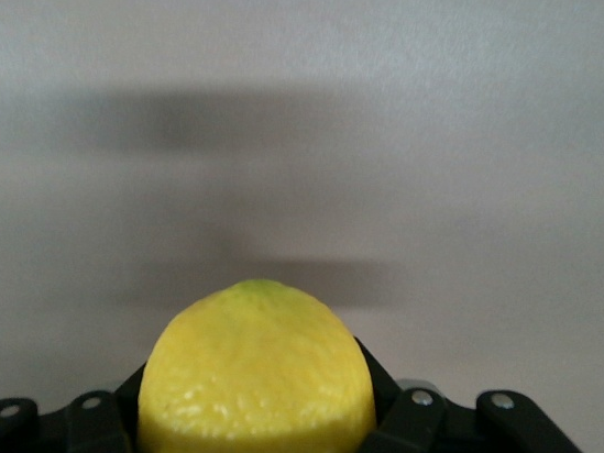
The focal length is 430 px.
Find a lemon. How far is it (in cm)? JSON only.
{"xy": [255, 372], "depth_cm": 9.4}
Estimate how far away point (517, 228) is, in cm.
20.3
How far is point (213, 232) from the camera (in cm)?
20.9
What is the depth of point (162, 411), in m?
0.10
